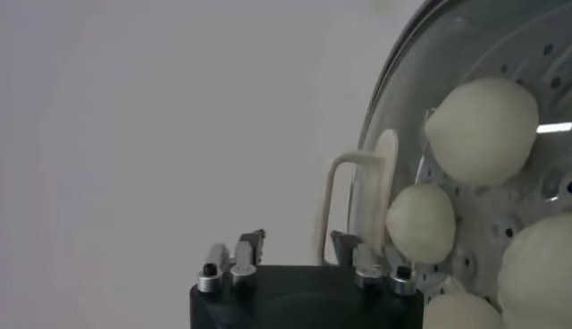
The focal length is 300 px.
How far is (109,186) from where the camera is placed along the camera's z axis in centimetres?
56.3

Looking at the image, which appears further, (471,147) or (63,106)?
(63,106)

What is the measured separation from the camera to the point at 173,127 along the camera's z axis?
56.0 cm

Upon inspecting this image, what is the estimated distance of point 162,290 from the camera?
56.0 centimetres

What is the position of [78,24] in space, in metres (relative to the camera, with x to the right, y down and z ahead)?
(-0.392, -0.264, 0.545)

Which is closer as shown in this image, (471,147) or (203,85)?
(471,147)

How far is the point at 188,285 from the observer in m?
0.559

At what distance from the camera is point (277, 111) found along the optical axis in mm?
558

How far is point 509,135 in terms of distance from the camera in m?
0.175

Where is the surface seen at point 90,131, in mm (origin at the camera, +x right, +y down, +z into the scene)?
(-378, -65, 560)

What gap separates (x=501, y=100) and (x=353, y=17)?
41.5cm

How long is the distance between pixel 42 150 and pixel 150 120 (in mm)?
218

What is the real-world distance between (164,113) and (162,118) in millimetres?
12

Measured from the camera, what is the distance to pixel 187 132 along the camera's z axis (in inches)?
22.10

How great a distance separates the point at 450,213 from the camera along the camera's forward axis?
0.877ft

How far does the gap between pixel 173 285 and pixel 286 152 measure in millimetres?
334

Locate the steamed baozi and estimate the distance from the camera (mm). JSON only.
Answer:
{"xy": [483, 130], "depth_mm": 180}

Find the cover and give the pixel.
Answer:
(402,107)
